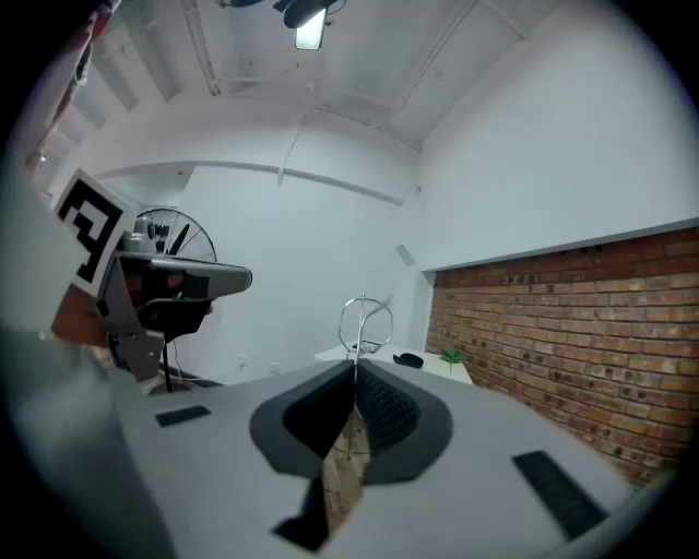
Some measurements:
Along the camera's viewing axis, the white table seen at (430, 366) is 0.83m out.
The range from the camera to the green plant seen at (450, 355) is 0.90m.
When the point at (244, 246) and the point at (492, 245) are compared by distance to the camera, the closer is the point at (492, 245).
